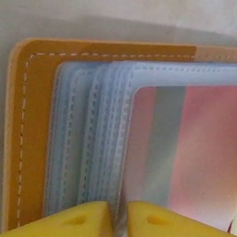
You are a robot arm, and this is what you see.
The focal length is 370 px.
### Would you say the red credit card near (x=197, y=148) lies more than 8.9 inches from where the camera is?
no

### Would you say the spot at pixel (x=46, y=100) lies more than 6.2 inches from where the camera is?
no

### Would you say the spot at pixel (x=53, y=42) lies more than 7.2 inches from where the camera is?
no

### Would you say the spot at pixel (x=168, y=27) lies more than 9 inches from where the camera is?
no

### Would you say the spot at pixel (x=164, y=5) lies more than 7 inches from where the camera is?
no

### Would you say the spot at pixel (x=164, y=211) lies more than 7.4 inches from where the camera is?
no

